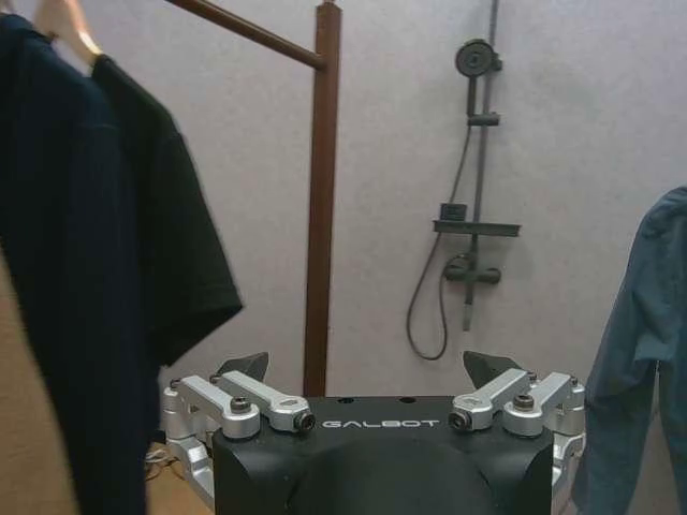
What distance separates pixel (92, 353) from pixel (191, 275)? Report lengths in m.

0.084 metres.

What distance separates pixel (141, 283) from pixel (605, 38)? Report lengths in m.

1.595 metres.

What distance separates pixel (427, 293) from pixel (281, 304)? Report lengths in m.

0.602 metres.

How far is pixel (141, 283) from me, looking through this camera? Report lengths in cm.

31.8 centimetres.

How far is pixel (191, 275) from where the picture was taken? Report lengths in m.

0.325 metres.

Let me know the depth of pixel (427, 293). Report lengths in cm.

157.1 centimetres.

